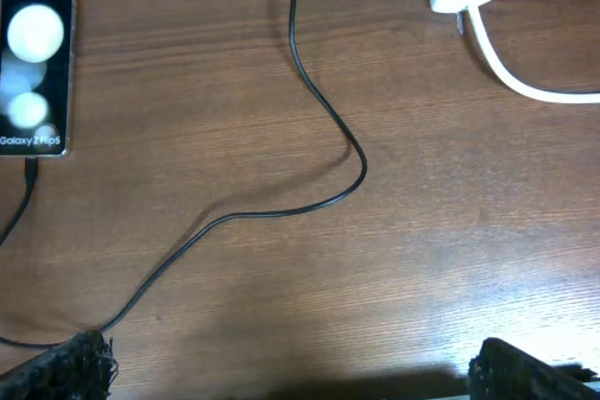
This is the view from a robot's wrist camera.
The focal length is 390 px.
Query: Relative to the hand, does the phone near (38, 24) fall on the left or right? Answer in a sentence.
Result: Relative to my fingers, the phone near (38, 24) is on my left.
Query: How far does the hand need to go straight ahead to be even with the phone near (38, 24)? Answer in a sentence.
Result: Along the tool axis, the phone near (38, 24) sits beyond the tool tip by 33.4 cm.
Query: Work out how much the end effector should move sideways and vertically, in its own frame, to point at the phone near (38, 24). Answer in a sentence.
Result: The in-plane displacement from the gripper axis to the phone near (38, 24) amounts to 24.8 cm to the left and 8.4 cm up.
